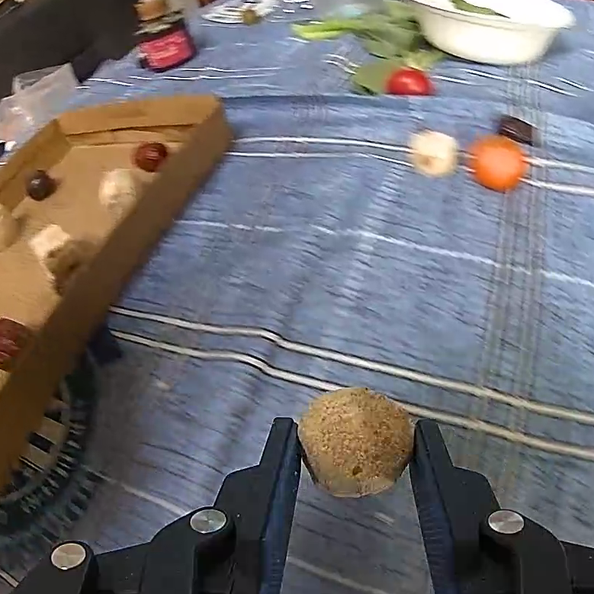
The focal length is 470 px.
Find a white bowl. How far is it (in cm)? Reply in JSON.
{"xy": [486, 20], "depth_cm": 29.6}
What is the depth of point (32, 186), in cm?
31.1
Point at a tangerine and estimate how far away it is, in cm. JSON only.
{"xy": [499, 163], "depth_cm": 23.9}
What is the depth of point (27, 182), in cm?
33.7
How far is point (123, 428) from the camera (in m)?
0.191
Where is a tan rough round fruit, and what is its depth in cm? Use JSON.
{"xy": [355, 448], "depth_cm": 10.5}
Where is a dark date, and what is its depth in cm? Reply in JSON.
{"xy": [517, 129], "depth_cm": 26.9}
